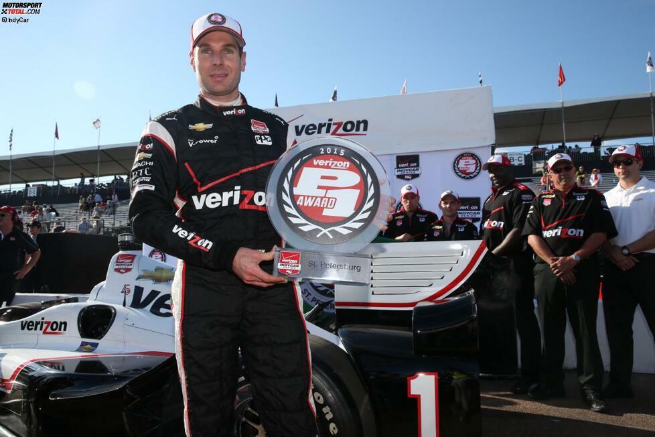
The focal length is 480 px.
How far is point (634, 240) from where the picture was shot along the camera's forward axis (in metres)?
3.67

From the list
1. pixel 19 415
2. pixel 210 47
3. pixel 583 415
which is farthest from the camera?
pixel 583 415

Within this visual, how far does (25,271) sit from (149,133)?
5690mm

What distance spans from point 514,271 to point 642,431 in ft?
4.60

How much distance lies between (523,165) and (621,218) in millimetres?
12352

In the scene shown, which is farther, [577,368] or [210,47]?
[577,368]

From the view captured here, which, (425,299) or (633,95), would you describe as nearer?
(425,299)

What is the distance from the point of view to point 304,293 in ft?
16.6

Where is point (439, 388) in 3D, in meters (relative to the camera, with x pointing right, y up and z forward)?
(0.44, -0.68, 1.90)

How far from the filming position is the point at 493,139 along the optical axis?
5.94m

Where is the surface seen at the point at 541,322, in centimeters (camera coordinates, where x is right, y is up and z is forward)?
(171, -82, 379)

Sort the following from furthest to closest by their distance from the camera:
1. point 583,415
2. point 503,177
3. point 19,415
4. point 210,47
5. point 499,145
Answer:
point 499,145
point 503,177
point 583,415
point 19,415
point 210,47

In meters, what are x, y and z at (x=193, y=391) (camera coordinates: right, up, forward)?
(-0.41, -0.53, 1.46)

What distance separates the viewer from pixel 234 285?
1.50 m

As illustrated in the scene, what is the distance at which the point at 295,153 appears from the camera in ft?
5.02

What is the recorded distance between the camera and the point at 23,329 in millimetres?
3053

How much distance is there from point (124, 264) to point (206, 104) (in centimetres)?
216

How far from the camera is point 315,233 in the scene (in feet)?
4.93

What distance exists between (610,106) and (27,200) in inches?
1024

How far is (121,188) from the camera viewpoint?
2214 centimetres

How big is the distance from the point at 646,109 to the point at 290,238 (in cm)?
2074

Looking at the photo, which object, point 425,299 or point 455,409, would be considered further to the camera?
point 425,299

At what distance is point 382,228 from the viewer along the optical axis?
1551 millimetres
